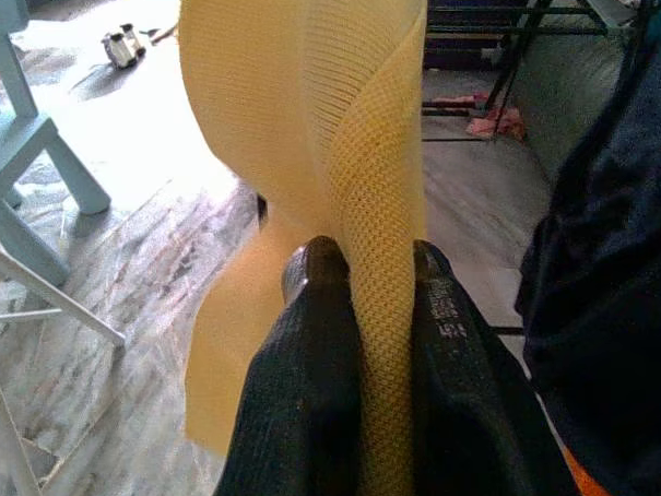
In this image, the depth of the point at (473, 267) is roughly 93.7 cm.
The depth of the point at (186, 179) is 115.7 cm.
The z-distance from the camera to the point at (339, 284) is 6.8 cm.
The point at (98, 170) is at a depth of 118.9 cm.
